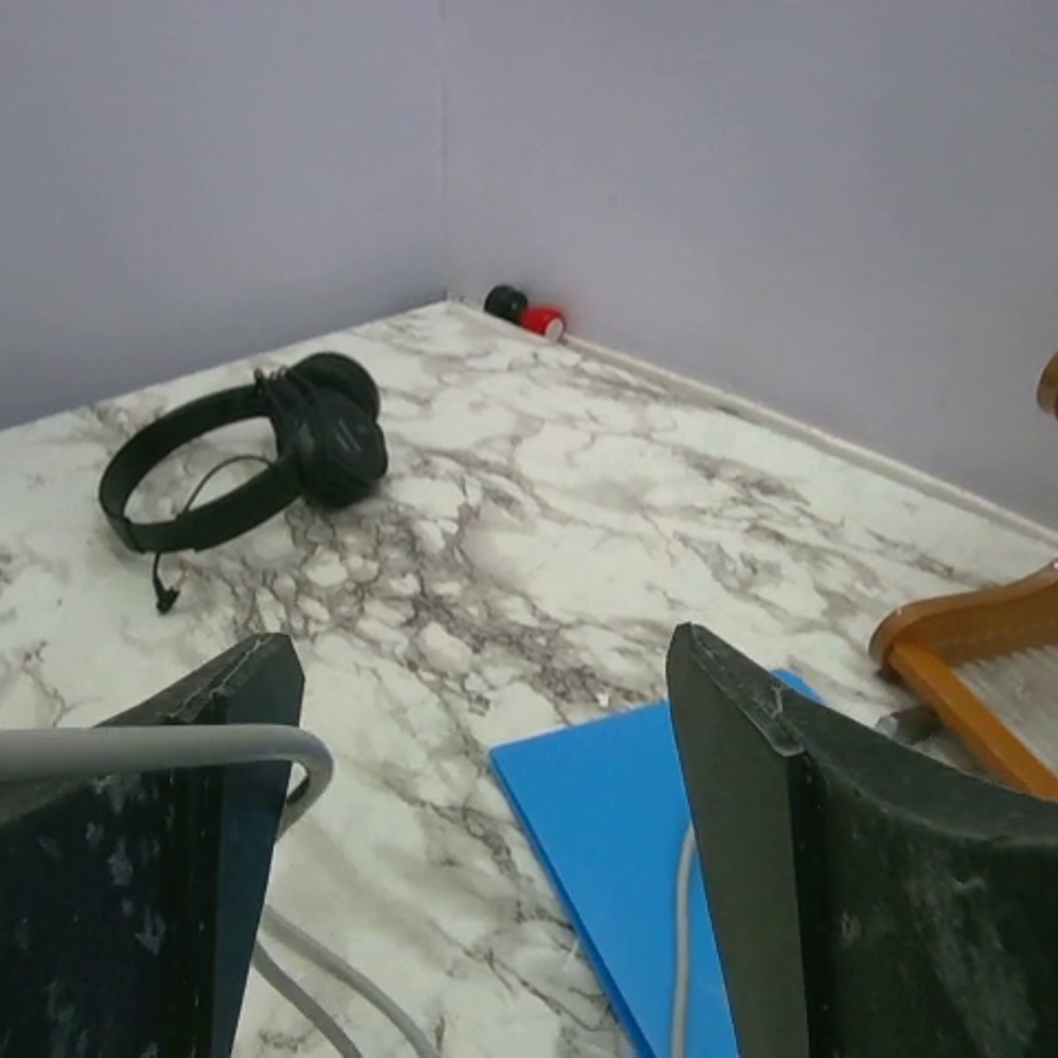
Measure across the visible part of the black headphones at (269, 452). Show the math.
Actual size ~ 18.7 cm
Edge pixels: (120, 539), (378, 390)
Apparent size = sqrt((378 - 120)**2 + (539 - 390)**2) = 298 px
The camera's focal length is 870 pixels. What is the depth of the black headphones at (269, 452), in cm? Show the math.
Depth = focal length * actual size / apparent size = 870 * 18.7 / 298 = 54.6 cm
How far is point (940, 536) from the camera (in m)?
0.535
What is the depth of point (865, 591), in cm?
48.4
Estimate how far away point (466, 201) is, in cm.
84.2
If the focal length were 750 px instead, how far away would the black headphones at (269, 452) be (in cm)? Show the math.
Depth = focal length * actual size / apparent size = 750 * 18.7 / 298 = 47.1 cm
